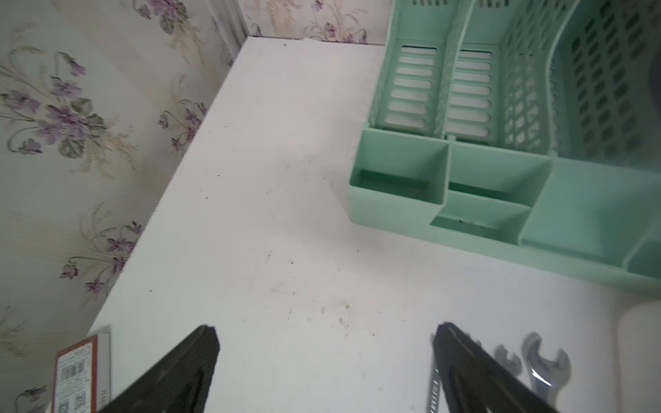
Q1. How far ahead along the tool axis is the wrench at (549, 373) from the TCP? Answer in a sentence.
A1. The fingertips would come level with the wrench at (549, 373) after a forward move of 2.3 inches.

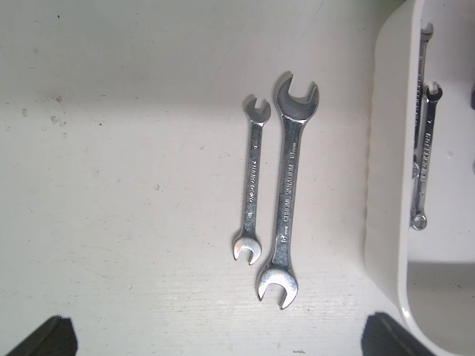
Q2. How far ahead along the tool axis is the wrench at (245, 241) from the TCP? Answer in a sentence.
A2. The fingertips would come level with the wrench at (245, 241) after a forward move of 4.9 inches.

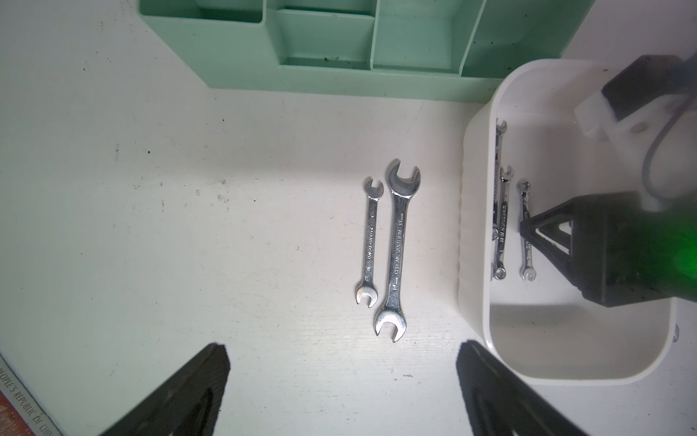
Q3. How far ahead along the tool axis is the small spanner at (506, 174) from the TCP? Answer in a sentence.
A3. The fingertips would come level with the small spanner at (506, 174) after a forward move of 7.3 inches.

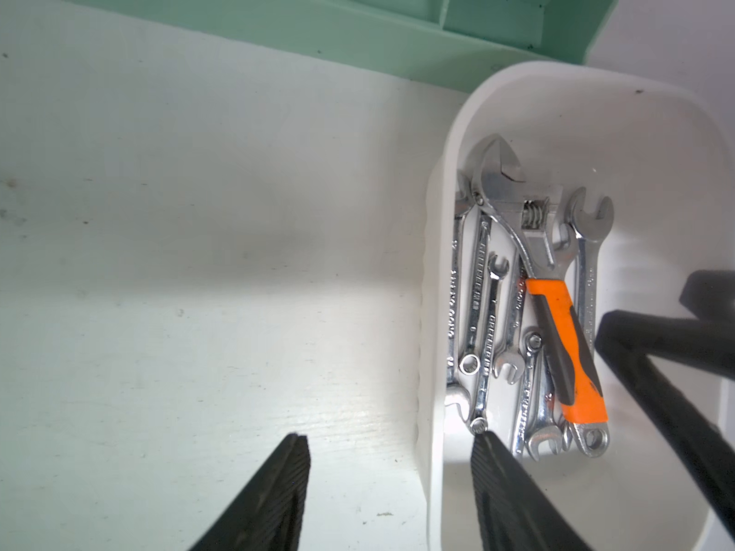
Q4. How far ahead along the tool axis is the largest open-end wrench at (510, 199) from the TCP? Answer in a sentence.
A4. The fingertips would come level with the largest open-end wrench at (510, 199) after a forward move of 5.5 inches.

